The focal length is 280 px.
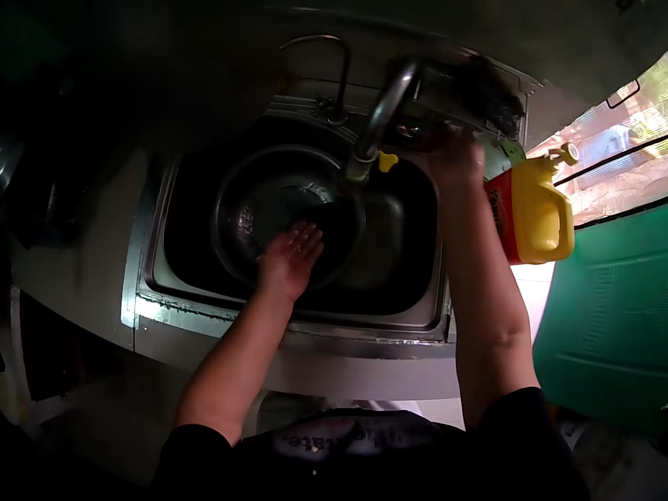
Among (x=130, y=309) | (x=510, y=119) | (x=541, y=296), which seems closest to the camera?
(x=510, y=119)

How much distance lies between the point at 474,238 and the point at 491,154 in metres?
0.312

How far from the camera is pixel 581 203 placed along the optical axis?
3.626 feet

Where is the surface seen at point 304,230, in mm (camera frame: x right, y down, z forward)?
(-47, -33, 455)

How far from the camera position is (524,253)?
1.010 ft

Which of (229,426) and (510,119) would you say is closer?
(229,426)

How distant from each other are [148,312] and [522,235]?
0.607 meters

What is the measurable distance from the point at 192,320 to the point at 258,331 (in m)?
0.176

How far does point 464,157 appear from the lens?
30.8 centimetres

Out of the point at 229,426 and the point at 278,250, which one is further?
the point at 278,250

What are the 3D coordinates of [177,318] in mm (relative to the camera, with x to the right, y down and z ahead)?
(-273, 123, 425)

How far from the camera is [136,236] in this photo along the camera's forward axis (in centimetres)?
43.9

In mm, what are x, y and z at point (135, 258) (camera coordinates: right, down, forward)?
(-372, 21, 430)

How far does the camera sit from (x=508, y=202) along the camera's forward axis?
1.112ft

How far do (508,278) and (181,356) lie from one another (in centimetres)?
51.8

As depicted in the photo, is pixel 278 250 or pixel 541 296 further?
pixel 541 296

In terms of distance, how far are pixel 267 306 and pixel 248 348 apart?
6.4 cm

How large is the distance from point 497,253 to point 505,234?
0.082 meters

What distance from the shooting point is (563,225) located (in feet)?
0.834

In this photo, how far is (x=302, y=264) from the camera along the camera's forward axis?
1.422 ft

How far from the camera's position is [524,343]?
236mm

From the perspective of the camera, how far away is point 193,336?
42.9 cm

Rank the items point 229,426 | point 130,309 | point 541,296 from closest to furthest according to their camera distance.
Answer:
point 229,426 < point 130,309 < point 541,296
